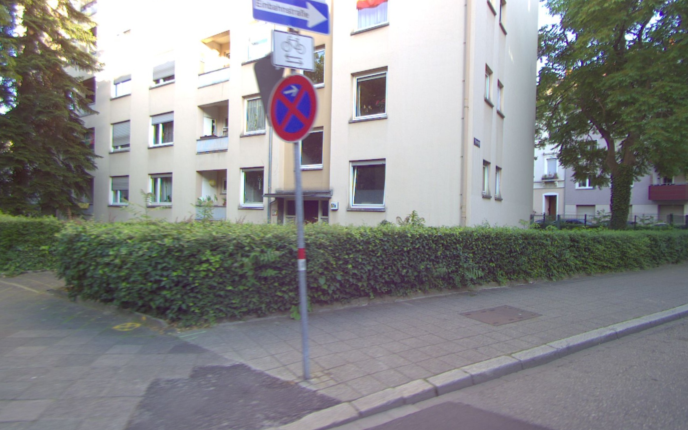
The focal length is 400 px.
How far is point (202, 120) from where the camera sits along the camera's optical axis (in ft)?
58.6

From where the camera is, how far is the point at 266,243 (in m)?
5.39

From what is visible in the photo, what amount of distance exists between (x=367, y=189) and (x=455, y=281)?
26.0ft

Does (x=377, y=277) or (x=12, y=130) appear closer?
(x=377, y=277)

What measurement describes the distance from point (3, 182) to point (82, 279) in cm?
1531

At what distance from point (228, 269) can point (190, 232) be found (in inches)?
26.3

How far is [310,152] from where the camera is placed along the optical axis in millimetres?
16558

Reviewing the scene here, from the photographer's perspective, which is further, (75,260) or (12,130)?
(12,130)

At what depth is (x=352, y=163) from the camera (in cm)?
1335

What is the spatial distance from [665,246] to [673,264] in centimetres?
153

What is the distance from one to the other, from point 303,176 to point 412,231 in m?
8.24

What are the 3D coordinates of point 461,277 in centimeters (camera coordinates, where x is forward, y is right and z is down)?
(793, 229, 117)

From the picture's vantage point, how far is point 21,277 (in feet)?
24.3

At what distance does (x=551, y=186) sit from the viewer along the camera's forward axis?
1549 inches

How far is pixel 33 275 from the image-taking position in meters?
7.70

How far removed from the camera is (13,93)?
19008 millimetres

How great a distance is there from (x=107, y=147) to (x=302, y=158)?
12582mm

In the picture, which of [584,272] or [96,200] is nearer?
[584,272]

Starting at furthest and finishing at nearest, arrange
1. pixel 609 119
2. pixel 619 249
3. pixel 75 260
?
pixel 609 119 > pixel 619 249 > pixel 75 260

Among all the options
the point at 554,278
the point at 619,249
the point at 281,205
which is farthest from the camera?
the point at 281,205

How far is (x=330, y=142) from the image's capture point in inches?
531

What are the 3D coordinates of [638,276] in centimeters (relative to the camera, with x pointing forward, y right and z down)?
(1005, 722, 144)

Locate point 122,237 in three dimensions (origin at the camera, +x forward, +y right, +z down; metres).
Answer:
(5.13, -2.88, 0.28)
